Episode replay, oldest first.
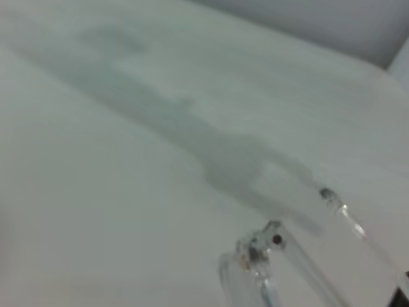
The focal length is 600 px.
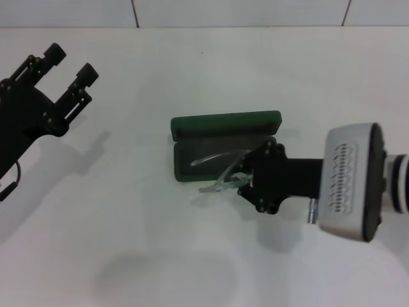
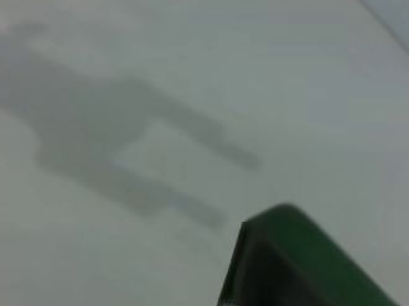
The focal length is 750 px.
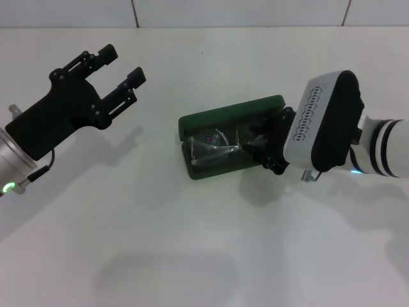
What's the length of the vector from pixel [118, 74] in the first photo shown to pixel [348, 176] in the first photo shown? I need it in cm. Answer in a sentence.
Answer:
Measured point to point, pixel [118, 74] in the first photo shown and pixel [348, 176] in the first photo shown are 20.8 centimeters apart.
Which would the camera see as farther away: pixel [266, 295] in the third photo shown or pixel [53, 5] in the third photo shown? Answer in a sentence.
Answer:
Of pixel [266, 295] in the third photo shown and pixel [53, 5] in the third photo shown, the one farther from the camera is pixel [53, 5] in the third photo shown.
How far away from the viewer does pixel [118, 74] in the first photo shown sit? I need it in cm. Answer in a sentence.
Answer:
Looking through the camera, pixel [118, 74] in the first photo shown is about 48.6 centimeters away.
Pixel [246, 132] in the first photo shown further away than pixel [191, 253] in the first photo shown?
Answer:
Yes
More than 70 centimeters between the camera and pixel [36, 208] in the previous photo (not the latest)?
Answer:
No
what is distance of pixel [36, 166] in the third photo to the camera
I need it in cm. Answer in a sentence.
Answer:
Pixel [36, 166] in the third photo has a depth from the camera of 33.6 centimeters.
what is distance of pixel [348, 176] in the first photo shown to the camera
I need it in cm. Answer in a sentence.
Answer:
Along the camera's viewing axis, pixel [348, 176] in the first photo shown is 51.1 centimeters out.
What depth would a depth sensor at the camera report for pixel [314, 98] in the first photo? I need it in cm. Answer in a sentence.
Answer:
The camera sees pixel [314, 98] in the first photo at a depth of 62.5 centimeters.
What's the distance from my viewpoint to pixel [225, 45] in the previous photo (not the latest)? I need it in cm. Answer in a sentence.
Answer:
From the lens, pixel [225, 45] in the previous photo (not the latest) is about 49.7 centimeters away.
